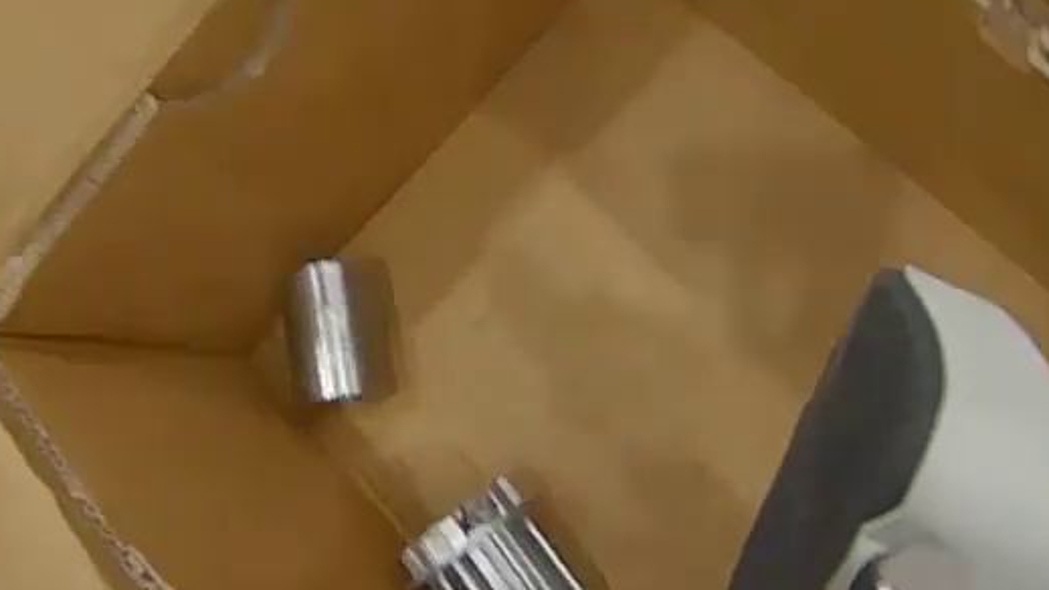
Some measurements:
(1) Sliding a ruler held flat across the picture from its bottom edge upward, which of the plain metal cylinder at pixel x=332, y=304 or the silver flanged metal cylinder at pixel x=484, y=562 does the ruler reach first? Format: JSON
Solution: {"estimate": "the silver flanged metal cylinder"}
(2) To keep the plain metal cylinder at pixel x=332, y=304 in the shot while discarding one half, left or right, which half goes? Format: JSON
Solution: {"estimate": "right"}
(3) If this image were split down the middle into two tiles, which tile would hold the plain metal cylinder at pixel x=332, y=304, left or right? Format: JSON
Solution: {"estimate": "left"}
